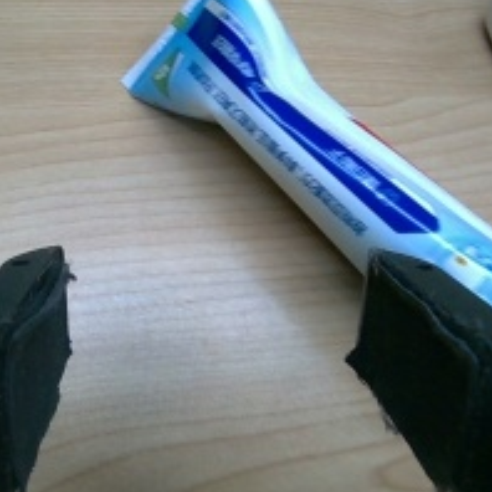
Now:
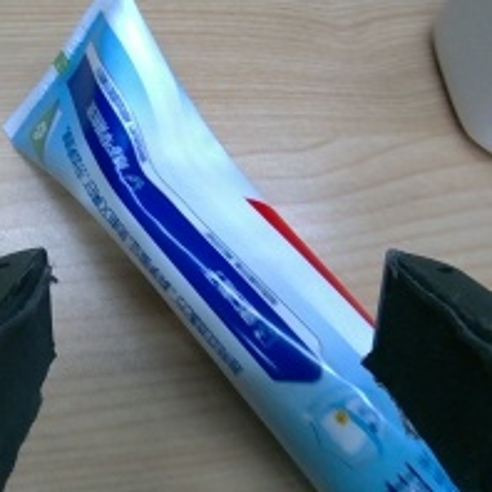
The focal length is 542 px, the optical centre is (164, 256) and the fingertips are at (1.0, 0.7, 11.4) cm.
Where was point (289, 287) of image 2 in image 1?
[398, 171]
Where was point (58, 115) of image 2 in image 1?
[180, 57]
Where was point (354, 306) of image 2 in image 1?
[452, 196]
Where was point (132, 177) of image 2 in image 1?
[258, 84]
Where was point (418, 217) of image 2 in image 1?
[489, 158]
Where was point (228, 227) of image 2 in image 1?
[339, 130]
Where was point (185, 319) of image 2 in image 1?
[308, 196]
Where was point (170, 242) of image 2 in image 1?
[294, 133]
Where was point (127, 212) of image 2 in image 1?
[257, 109]
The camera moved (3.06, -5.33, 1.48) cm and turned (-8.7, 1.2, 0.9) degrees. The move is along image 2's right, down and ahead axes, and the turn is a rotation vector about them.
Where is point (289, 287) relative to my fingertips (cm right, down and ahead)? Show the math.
Match in image 1: (398, 171)
Lens distortion: small
Corrected for the turn = (398, 171) rotated by (8.7, -1.2, -0.9) degrees = (391, 81)
Disparity in y = 81 - 287 = -206 px
Pixels from centre = 81 - 256 = -175 px
Depth = (focal length * move down - pixels from centre * move ahead) / disparity = (542 * (-5.33) - (-175) * 1.48) / (-206) = (-2888.86 - (-259)) / (-206) = -2629.86 / (-206) = 12.8 cm
Right of the camera = (x - centre x) * depth / focal length = (289 - 164) * 12.8 / 542 = 3.0 cm
Down from the camera = (y - centre y) * depth / focal length = (287 - 256) * 12.8 / 542 = 0.7 cm
From the fingertips = (right, down, depth) - fingertips = (3.0, 0.7, 12.8) - (1.0, 0.7, 11.4) = (2.0, 0.0, 1.4) cm
Between the fingers? maybe
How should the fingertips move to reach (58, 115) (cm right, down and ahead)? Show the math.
Match in image 1: (180, 57)
Lens distortion: small
Corrected for the turn = (180, 57) rotated by (8.7, -1.2, -0.9) degrees = (165, -43)
Disparity in y = -43 - 115 = -158 px
Pixels from centre = -43 - 256 = -299 px
Depth = (focal length * move down - pixels from centre * move ahead) / disparity = (542 * (-5.33) - (-299) * 1.48) / (-158) = (-2888.86 - (-442.52)) / (-158) = -2446.34 / (-158) = 15.5 cm
Right of the camera = (x - centre x) * depth / focal length = (58 - 164) * 15.5 / 542 = -3.0 cm
Down from the camera = (y - centre y) * depth / focal length = (115 - 256) * 15.5 / 542 = -4.0 cm
From the fingertips = (right, down, depth) - fingertips = (-3.0, -4.0, 15.5) - (1.0, 0.7, 11.4) = (-4.0, -4.7, 4.1) cm
Between the fingers? no
